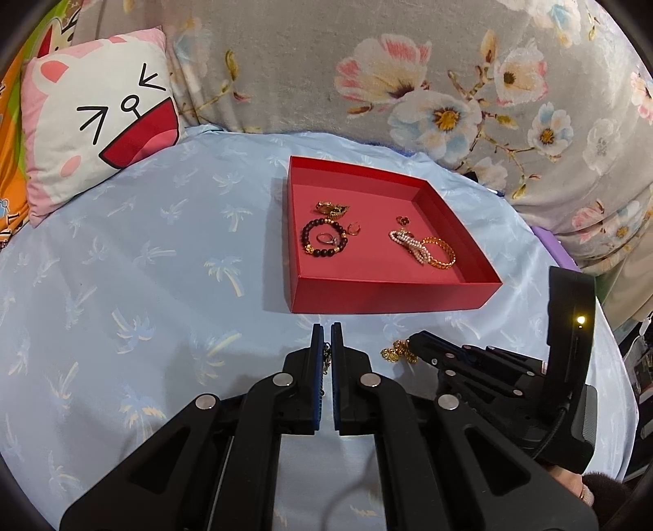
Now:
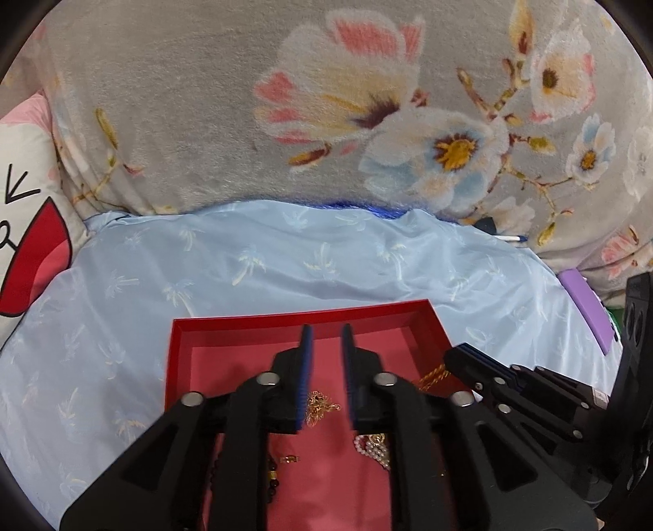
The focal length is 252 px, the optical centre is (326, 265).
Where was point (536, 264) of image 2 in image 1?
[508, 205]
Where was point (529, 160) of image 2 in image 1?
[498, 131]
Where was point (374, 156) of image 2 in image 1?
[397, 115]
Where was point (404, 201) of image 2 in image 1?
[413, 149]
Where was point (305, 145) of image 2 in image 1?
[359, 102]
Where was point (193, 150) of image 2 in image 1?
[290, 92]
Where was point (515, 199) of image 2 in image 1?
[490, 159]
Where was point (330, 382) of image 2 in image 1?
[373, 209]
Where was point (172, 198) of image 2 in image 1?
[263, 121]
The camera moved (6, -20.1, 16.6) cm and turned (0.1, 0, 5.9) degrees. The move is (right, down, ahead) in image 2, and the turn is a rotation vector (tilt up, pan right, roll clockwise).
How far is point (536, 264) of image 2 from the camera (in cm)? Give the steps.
In image 1: (508, 205)
Lens distortion: too large to triangulate
Estimated depth ≈ 35.6 cm
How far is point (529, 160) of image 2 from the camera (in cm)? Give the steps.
In image 1: (498, 131)
Lens distortion: too large to triangulate
Estimated depth ≈ 27.7 cm
